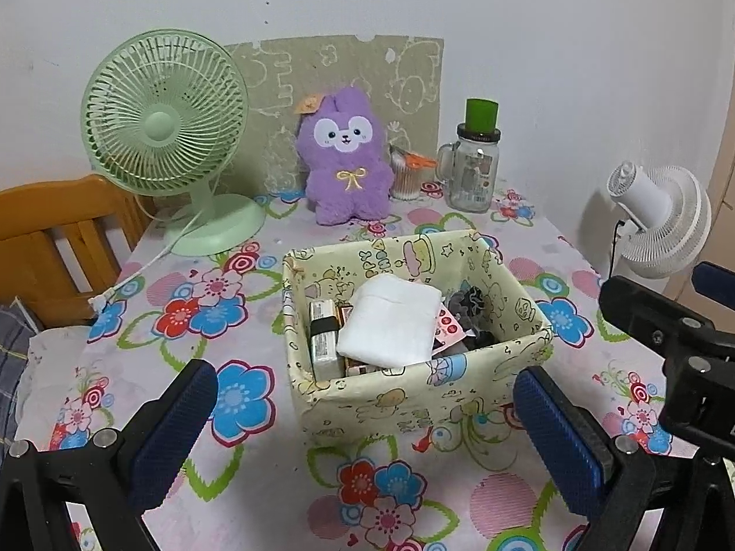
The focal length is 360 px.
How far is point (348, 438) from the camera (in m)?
0.253
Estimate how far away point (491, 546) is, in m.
0.190
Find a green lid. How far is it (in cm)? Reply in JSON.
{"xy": [481, 115], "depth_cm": 49.8}
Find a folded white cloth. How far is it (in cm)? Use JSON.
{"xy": [391, 325], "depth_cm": 27.0}
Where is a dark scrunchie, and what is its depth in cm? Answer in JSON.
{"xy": [467, 302], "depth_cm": 32.0}
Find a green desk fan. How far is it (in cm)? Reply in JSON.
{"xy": [165, 127], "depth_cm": 33.7}
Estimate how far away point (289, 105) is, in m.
0.565
